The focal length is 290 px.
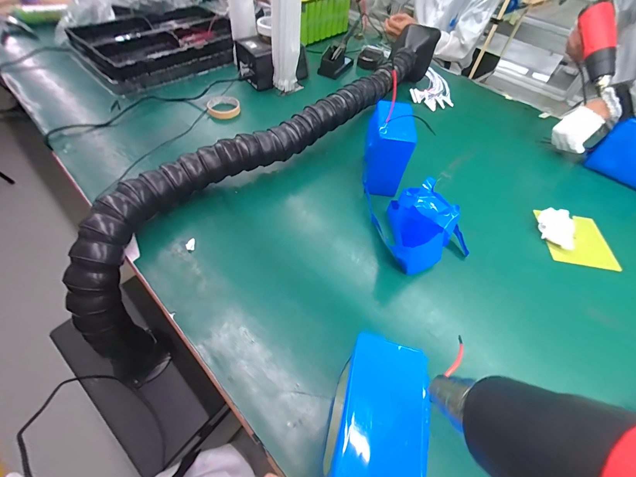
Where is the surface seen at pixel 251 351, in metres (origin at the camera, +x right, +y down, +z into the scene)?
(-0.098, 0.166, 0.421)

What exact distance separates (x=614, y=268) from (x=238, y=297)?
731mm

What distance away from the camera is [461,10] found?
117.2 centimetres

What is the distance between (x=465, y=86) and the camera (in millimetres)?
980

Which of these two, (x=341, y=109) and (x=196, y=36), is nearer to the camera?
(x=341, y=109)

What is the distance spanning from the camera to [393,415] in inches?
10.21

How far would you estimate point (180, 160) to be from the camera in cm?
54.7

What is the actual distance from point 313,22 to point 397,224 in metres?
0.893

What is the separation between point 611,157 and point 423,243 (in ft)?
2.143

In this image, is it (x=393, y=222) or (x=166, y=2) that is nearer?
(x=393, y=222)

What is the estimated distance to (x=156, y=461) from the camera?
548 millimetres

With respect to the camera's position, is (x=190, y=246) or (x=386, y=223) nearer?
(x=190, y=246)

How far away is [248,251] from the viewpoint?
1.743 ft

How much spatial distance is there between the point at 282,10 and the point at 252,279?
64.6 cm

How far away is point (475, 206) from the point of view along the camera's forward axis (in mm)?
666

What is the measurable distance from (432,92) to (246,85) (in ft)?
1.915

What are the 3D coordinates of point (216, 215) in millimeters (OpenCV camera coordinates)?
(-201, -45, 567)

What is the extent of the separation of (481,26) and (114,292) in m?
1.532

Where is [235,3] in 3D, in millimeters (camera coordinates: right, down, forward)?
(-227, -650, 791)

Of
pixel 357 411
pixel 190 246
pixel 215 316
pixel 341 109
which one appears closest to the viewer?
pixel 357 411

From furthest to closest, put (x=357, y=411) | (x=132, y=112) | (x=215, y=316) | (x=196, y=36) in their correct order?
(x=196, y=36), (x=132, y=112), (x=215, y=316), (x=357, y=411)

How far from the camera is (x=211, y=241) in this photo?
53.2 cm

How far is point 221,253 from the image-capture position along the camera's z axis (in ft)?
1.701
